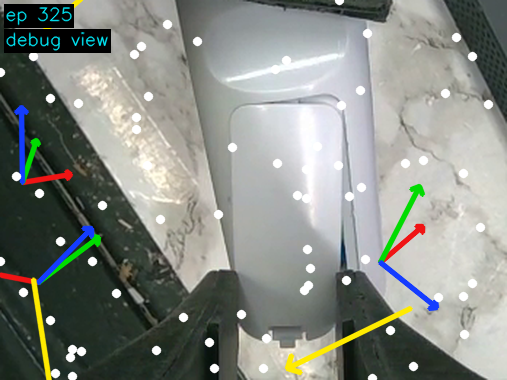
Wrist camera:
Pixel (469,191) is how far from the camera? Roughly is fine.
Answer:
Approx. 30 centimeters.
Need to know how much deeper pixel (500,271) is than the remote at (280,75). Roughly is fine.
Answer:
Approx. 16 centimeters.
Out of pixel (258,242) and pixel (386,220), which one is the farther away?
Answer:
Pixel (386,220).
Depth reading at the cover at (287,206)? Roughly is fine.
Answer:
Approx. 14 centimeters.
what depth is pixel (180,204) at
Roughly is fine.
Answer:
Approx. 31 centimeters.
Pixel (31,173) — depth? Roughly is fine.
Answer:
Approx. 32 centimeters.
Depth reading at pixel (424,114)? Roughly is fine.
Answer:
Approx. 30 centimeters.
